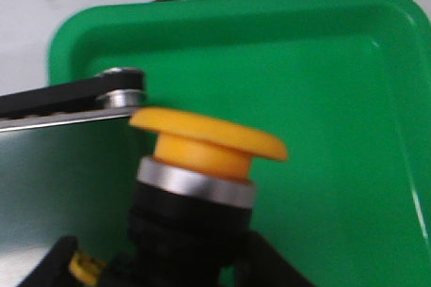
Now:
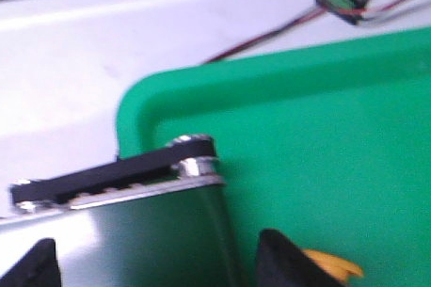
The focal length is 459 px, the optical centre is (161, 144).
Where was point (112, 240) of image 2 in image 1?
[28, 163]
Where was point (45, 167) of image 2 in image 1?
out of view
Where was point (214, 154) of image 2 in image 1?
[142, 88]
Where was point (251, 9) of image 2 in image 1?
out of view
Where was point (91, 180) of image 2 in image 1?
[13, 106]
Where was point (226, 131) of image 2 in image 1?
[162, 74]
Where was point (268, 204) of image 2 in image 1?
hidden
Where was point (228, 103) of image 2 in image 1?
[166, 45]
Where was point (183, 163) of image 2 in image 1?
[110, 94]
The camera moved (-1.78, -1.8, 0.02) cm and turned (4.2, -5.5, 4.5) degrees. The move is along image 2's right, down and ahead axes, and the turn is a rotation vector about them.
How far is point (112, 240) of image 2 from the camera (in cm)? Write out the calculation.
In image 1: (28, 163)
Lens distortion: small
With the camera's turn undone = (28, 163) rotated by (-4.2, 5.5, -4.5) degrees = (77, 205)
Shift in x = 77 - 112 = -35 px
Pixels from centre = 77 - 161 = -84 px
Depth = (focal length × move right - pixels from centre × move ahead) / shift = (459 × (-1.78) - (-84) × 0.02) / (-35) = (-817.02 - (-1.68)) / (-35) = -815.34 / (-35) = 23.3 cm
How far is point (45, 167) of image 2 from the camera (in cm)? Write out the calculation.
In image 1: out of view, so can't triangulate
Depth ≈ 32.7 cm
